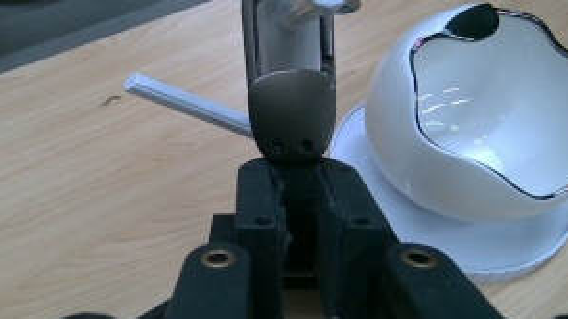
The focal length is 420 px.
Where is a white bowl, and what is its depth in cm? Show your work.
Position in the image: (496, 120)
Endpoints: (415, 203), (554, 36)
Size in pixels = sqrt((554 - 415)**2 + (203 - 36)**2) = 217 px
Actual size ~ 13.8 cm
Depth = focal length * actual size / size in pixels = 420 * 13.8 / 217 = 26.7 cm
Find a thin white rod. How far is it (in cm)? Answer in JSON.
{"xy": [187, 102], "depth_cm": 14.2}
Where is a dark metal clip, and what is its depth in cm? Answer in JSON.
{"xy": [288, 83], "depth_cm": 10.7}
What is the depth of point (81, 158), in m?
0.33
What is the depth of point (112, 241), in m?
0.28
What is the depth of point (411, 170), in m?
0.23
